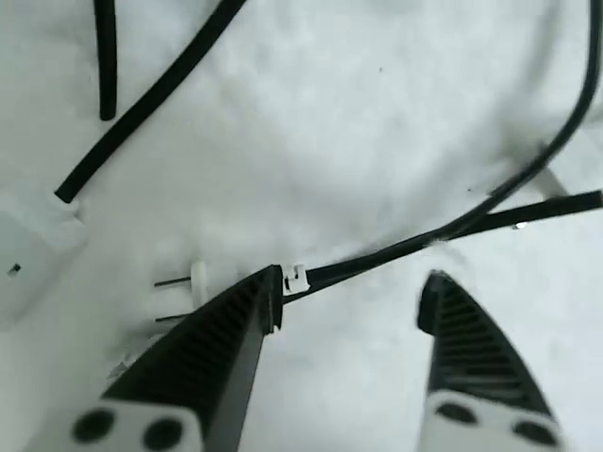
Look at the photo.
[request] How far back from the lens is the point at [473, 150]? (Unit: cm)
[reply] About 13.3 centimetres
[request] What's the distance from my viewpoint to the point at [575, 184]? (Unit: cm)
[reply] About 13.4 centimetres
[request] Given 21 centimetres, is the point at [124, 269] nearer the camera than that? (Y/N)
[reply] Y
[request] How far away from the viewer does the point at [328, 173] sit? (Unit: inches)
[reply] About 5.5 inches
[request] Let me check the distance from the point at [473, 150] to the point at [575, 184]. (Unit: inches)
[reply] About 1.3 inches
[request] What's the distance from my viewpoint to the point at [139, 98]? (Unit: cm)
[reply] About 13.6 centimetres
